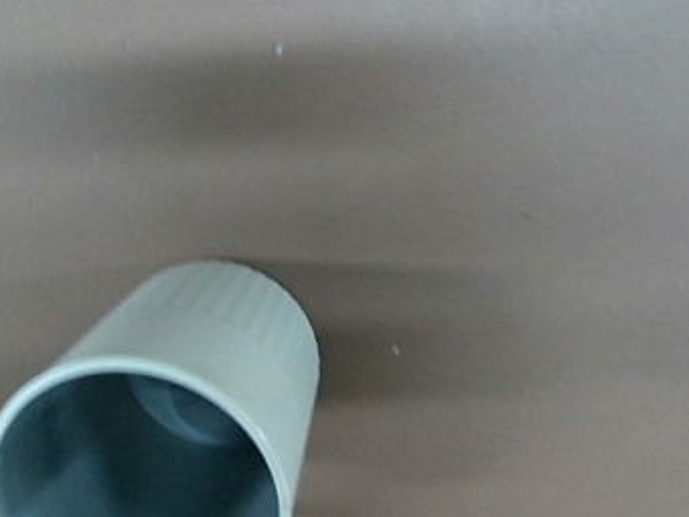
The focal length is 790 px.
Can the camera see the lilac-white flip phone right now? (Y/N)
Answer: N.
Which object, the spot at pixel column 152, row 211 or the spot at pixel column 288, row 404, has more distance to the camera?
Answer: The spot at pixel column 152, row 211 is more distant.
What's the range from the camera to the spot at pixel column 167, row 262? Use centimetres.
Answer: Around 28.5 cm.
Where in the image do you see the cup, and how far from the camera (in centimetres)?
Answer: column 189, row 382, 19.5 cm
